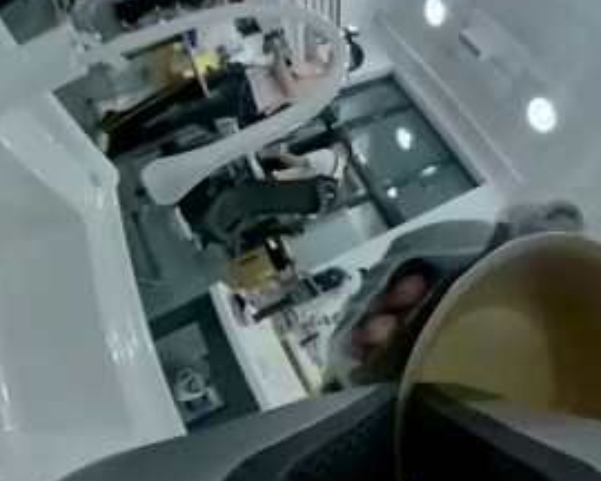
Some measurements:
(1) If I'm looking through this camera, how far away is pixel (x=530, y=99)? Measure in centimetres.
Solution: Close to 359.2 centimetres.
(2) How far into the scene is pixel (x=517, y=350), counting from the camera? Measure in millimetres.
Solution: I'd say 122 millimetres.
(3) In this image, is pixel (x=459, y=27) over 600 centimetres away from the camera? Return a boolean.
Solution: False
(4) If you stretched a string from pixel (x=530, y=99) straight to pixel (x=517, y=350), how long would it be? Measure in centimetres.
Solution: That's roughly 493.3 centimetres.
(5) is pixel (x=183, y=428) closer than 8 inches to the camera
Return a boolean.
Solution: False
